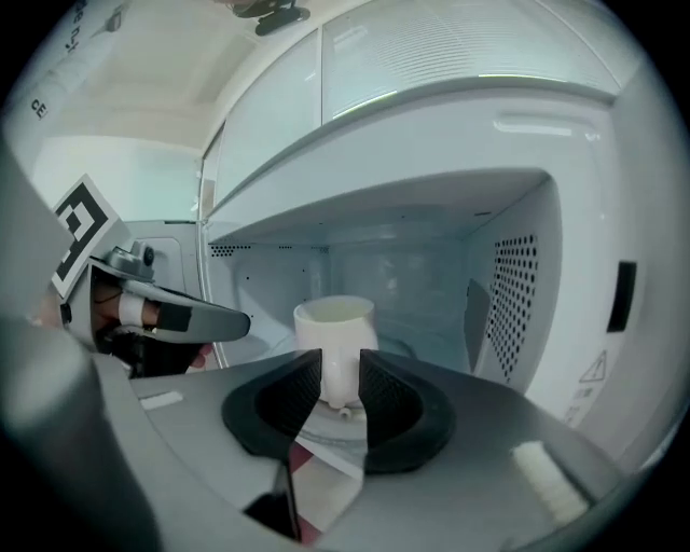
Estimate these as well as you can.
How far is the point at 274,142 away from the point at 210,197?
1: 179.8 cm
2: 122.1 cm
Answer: 1
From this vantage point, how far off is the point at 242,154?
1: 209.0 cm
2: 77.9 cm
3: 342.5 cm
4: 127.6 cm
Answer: 2
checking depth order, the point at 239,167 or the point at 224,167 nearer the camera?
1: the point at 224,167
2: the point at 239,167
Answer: 2
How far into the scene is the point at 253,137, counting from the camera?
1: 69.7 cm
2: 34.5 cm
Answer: 1
